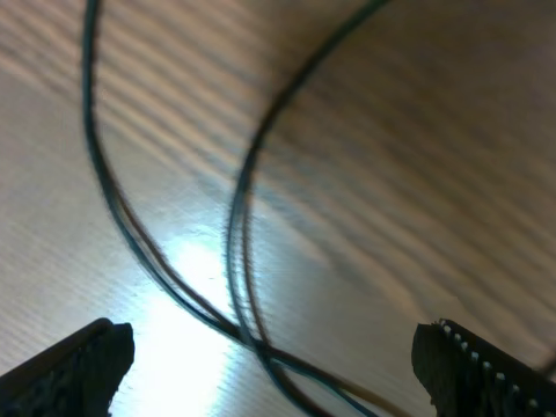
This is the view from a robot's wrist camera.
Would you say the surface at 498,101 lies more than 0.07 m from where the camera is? Yes
